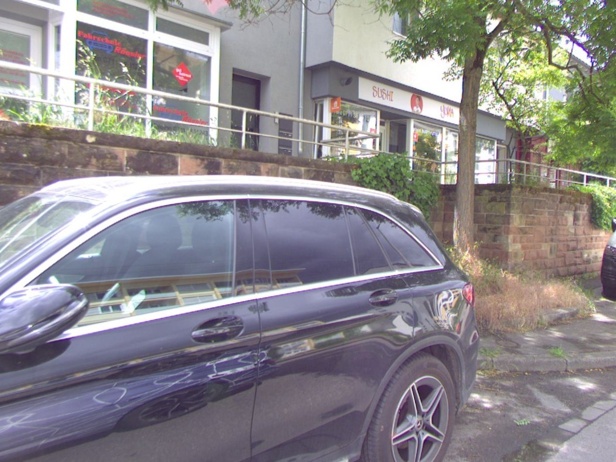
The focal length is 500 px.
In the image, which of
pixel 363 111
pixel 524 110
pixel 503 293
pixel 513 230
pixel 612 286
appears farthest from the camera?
pixel 363 111

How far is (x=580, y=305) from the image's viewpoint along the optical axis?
7.07m

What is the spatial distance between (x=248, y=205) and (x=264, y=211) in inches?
4.8

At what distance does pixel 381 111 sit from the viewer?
42.7 ft

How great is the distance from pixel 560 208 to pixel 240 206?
979 cm

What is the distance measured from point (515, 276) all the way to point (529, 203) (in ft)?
6.72

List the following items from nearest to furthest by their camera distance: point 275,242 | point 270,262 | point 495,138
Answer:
point 275,242 < point 270,262 < point 495,138

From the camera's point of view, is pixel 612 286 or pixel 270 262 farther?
pixel 612 286

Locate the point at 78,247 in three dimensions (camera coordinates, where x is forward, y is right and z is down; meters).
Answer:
(1.75, -0.81, 0.06)

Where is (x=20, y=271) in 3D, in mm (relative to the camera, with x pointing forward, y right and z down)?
(2876, -1658, 224)

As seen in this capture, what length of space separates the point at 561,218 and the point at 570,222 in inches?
18.9

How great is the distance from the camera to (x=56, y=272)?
121 inches

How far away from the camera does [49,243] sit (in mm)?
1647

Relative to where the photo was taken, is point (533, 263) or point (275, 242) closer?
point (275, 242)

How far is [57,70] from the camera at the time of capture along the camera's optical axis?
4034 millimetres

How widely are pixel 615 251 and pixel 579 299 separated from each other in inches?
113

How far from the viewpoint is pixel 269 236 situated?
2206mm

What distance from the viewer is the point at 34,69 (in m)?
3.91

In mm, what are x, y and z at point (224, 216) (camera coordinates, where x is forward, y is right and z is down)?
(2256, -376, -66)

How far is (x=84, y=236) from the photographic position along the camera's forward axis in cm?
169

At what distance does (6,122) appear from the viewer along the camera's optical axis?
3.65 meters

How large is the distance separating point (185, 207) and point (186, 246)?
186 mm

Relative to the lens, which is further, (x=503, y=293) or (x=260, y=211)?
(x=503, y=293)
